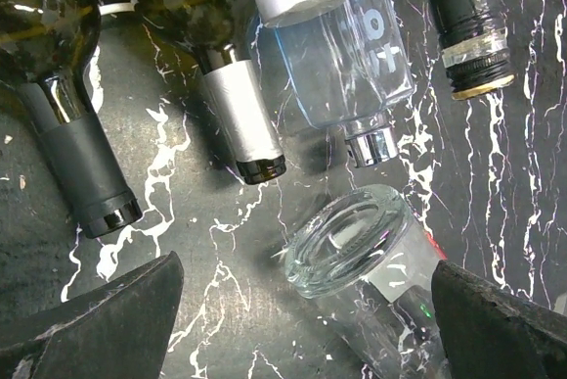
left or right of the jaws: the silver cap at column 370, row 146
right
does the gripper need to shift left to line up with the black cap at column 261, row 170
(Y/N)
Y
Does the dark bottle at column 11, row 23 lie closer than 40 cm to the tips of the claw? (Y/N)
Y
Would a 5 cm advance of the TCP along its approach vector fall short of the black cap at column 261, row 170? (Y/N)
Y
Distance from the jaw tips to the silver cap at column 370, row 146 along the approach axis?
13.2 cm
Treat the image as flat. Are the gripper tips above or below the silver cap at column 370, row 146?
below
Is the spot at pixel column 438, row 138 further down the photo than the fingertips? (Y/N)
N
